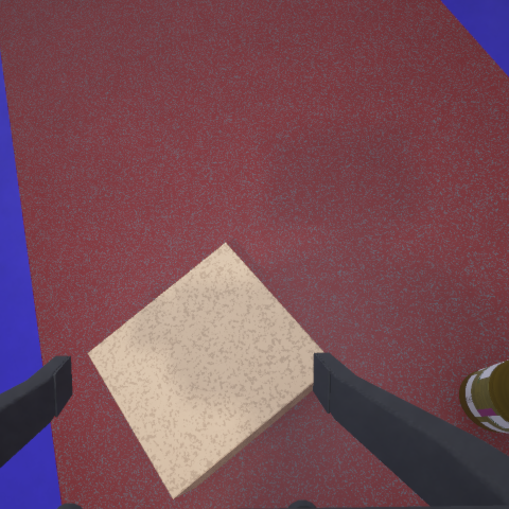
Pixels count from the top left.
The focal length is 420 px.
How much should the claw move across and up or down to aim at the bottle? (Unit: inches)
right by 7.1 in and down by 1.9 in
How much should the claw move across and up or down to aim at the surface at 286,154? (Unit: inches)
right by 3.7 in and up by 4.6 in
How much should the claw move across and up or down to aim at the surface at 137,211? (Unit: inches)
left by 2.4 in and up by 2.3 in
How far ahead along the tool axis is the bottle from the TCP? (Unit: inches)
around 3.4 in
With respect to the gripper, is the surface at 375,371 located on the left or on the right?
right
